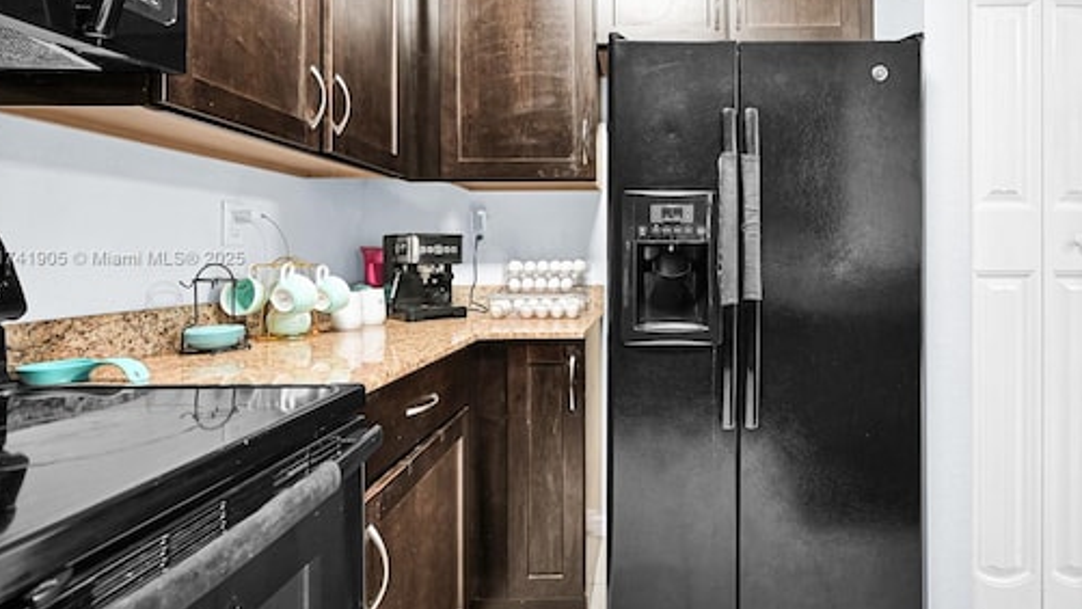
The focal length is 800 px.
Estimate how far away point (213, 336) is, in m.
1.884
